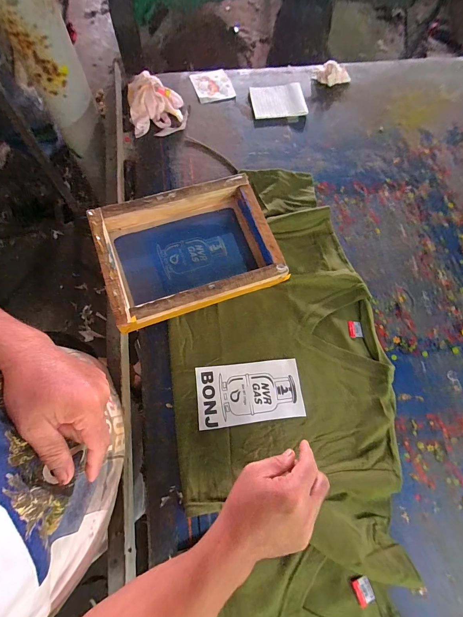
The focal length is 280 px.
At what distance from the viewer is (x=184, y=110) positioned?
0.65m

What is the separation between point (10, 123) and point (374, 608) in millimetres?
1987

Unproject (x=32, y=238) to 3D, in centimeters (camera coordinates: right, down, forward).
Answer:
(-110.3, -37.8, 146.7)

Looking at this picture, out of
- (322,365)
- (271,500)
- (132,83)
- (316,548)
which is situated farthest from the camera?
(132,83)

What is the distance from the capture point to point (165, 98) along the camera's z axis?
0.62 meters

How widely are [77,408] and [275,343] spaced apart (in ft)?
1.09

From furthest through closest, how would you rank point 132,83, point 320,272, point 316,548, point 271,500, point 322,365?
point 132,83 > point 320,272 > point 322,365 > point 316,548 > point 271,500

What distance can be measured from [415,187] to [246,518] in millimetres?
707

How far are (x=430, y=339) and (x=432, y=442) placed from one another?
0.17 metres

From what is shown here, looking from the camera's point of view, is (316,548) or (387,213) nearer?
(316,548)

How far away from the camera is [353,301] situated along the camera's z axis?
53.0cm

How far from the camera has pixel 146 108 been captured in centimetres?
61.7

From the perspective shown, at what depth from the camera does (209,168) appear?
0.63 m

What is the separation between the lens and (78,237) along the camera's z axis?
1.48 m

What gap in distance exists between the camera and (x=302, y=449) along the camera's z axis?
14.17 inches

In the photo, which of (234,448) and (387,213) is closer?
(234,448)

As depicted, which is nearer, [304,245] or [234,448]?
[234,448]

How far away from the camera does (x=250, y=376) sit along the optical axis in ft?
1.55

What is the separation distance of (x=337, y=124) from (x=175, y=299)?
0.59 m

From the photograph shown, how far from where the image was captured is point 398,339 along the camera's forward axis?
52.0cm

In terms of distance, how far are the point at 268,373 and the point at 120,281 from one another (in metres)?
0.29

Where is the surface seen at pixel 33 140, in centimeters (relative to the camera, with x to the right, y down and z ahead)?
(-99.5, -83.1, 135.7)

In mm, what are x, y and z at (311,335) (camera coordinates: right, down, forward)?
(138, 51, 505)
